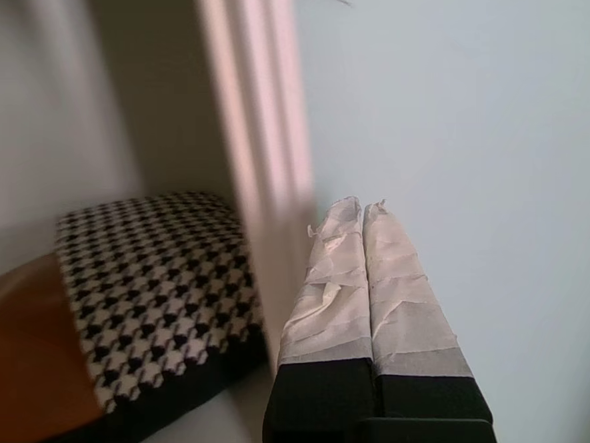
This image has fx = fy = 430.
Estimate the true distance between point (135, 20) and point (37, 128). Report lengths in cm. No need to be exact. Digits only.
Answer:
20
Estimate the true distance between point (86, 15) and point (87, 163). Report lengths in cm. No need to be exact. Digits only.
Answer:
20
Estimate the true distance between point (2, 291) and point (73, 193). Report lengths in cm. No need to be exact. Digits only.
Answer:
28
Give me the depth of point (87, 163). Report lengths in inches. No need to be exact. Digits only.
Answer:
26
